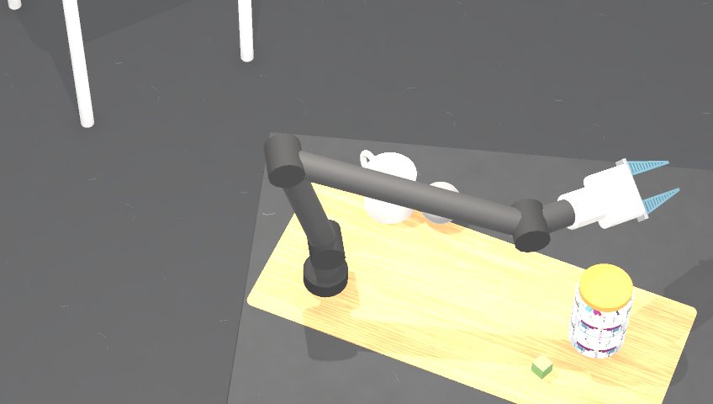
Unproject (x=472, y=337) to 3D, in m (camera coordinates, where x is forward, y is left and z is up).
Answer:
(3.079, -0.176, -0.205)

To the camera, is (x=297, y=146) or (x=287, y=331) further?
(x=287, y=331)

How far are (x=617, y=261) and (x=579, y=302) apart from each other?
8.50 inches

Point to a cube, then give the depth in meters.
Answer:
(541, 366), 3.023 meters

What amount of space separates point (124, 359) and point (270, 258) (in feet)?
2.819

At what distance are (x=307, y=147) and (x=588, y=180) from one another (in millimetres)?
530

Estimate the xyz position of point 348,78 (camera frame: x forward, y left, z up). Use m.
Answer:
(4.362, 0.017, 0.265)

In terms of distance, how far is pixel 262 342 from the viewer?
306.8 centimetres

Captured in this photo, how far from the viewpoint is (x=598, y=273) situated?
2.983 m

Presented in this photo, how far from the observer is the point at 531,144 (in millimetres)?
4261

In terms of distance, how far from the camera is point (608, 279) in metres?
2.976

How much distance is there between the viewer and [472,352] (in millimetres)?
3063

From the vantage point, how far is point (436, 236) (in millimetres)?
3191

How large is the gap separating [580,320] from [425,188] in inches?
12.76

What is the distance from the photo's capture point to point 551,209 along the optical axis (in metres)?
2.915

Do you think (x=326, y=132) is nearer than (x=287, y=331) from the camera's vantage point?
No

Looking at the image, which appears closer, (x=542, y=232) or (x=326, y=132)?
(x=542, y=232)

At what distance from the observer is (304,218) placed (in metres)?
2.967
